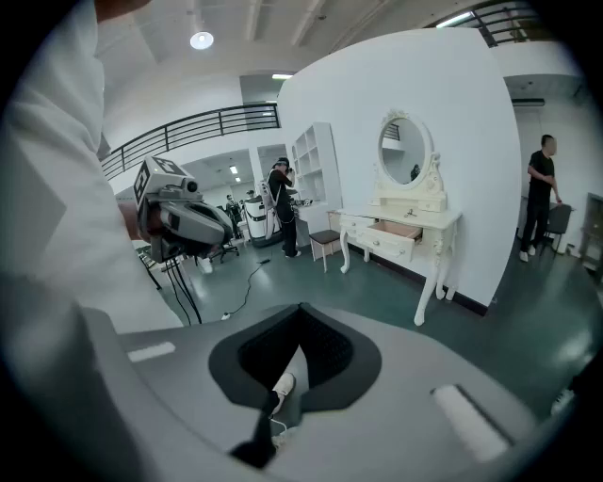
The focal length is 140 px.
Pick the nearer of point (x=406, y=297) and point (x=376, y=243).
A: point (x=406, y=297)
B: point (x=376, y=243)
B

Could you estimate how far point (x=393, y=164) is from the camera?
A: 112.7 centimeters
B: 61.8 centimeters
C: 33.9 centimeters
A

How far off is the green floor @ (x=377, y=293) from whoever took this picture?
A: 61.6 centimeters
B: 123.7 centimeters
B

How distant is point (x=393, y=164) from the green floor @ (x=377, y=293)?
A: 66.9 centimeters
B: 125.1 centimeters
B

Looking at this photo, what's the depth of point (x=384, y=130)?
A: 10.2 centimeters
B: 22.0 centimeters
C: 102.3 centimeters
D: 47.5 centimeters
C

